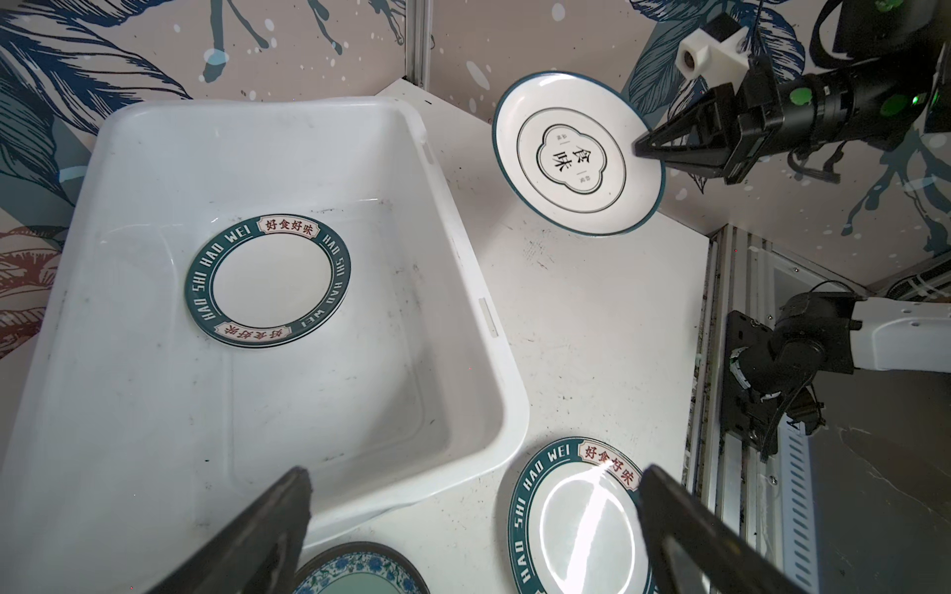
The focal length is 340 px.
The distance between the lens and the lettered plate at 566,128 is 339mm.
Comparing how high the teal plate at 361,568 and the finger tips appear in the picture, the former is lower.
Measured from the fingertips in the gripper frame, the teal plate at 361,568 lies 99mm left, 260mm down and 106mm forward.
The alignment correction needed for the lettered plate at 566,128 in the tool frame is 99mm right and 72mm up.
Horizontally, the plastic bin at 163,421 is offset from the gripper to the left.
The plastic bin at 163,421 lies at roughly 314mm from the camera.
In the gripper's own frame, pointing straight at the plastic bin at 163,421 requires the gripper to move down.
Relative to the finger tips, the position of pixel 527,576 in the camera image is lower.
